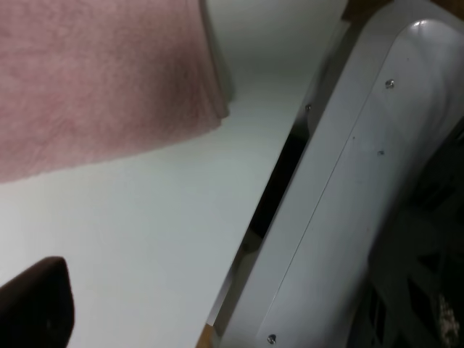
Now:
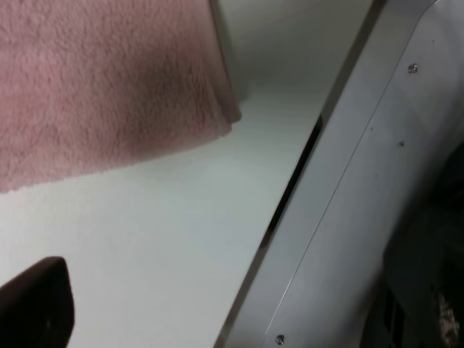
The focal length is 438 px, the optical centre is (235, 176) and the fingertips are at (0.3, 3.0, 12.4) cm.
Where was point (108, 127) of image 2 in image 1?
[116, 121]
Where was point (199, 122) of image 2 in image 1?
[193, 118]
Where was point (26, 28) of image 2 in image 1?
[53, 39]
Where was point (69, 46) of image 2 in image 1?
[87, 54]
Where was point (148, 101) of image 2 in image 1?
[151, 100]
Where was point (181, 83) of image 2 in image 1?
[178, 85]
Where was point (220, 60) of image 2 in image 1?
[211, 66]
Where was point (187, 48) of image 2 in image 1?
[184, 57]
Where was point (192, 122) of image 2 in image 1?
[187, 118]
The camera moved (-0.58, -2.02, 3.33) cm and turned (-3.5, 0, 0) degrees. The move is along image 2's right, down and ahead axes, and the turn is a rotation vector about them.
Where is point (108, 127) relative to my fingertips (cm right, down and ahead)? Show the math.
In image 1: (116, 121)
Lens distortion: small
With the camera's turn undone = (116, 121) rotated by (3.5, 0, 0) degrees = (115, 94)
Shift in y = 94 - 127 = -33 px
Pixels from centre = 94 - 176 = -82 px
Depth = (focal length * move down - pixels from centre * move ahead) / shift = (438 * (-2.02) - (-82) * 3.33) / (-33) = (-884.76 - (-273.06)) / (-33) = -611.7 / (-33) = 18.5 cm
Right of the camera = (x - centre x) * depth / focal length = (108 - 235) * 18.5 / 438 = -5.4 cm
Down from the camera = (y - centre y) * depth / focal length = (127 - 176) * 18.5 / 438 = -2.1 cm
Offset = (right, down, depth) - fingertips = (-5.4, -2.1, 18.5) - (0.3, 3.0, 12.4) = (-5.7, -5.1, 6.1) cm
Between the fingers? no
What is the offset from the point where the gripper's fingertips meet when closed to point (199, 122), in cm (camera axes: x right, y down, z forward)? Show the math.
In image 1: (193, 118)
Lens distortion: small
With the camera's turn undone = (193, 118) rotated by (3.5, 0, 0) degrees = (193, 91)
Shift in y = 91 - 122 = -31 px
Pixels from centre = 91 - 176 = -85 px
Depth = (focal length * move down - pixels from centre * move ahead) / shift = (438 * (-2.02) - (-85) * 3.33) / (-31) = (-884.76 - (-283.05)) / (-31) = -601.71 / (-31) = 19.4 cm
Right of the camera = (x - centre x) * depth / focal length = (199 - 235) * 19.4 / 438 = -1.6 cm
Down from the camera = (y - centre y) * depth / focal length = (122 - 176) * 19.4 / 438 = -2.4 cm
Offset = (right, down, depth) - fingertips = (-1.6, -2.4, 19.4) - (0.3, 3.0, 12.4) = (-1.9, -5.4, 7.0) cm
Between the fingers? no
